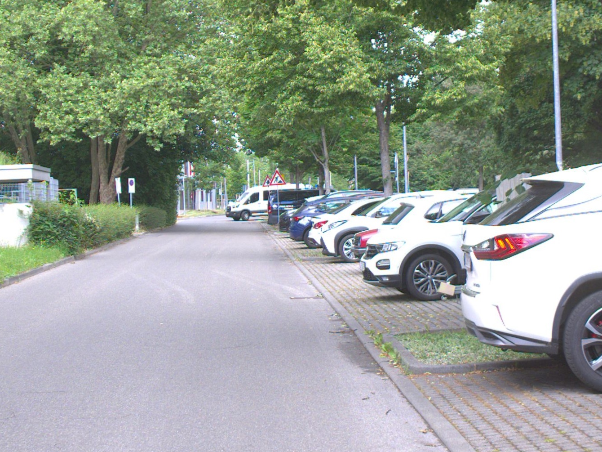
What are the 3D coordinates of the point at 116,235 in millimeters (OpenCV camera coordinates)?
(-5824, 302, 48381)

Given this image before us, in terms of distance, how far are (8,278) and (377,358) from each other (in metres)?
13.8

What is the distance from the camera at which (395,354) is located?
15043mm

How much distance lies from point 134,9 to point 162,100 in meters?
5.03

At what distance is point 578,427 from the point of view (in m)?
9.95

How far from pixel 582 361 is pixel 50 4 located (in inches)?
2523

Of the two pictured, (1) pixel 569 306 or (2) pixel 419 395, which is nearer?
(1) pixel 569 306

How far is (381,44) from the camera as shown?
37.0 metres

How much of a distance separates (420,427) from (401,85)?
1116 inches

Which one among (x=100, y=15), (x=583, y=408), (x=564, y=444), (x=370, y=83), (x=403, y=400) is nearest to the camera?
(x=564, y=444)

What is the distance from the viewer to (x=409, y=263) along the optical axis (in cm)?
2135

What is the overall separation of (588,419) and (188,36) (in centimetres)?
6552

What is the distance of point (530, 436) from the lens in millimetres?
9759

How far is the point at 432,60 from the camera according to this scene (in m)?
37.3

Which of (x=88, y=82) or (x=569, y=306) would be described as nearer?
(x=569, y=306)

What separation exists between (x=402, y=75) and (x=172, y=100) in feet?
113

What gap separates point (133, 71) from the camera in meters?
71.7

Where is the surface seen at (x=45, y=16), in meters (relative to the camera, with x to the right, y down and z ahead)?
(-11.90, -9.65, 71.24)

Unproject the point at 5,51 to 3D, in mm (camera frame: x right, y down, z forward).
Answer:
(-13523, -7931, 70094)

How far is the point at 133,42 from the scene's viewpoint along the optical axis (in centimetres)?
7159

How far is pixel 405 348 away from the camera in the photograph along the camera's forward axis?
1476 cm

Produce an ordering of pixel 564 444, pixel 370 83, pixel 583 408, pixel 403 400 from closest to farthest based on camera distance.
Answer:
pixel 564 444 < pixel 583 408 < pixel 403 400 < pixel 370 83

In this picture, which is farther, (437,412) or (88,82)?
(88,82)
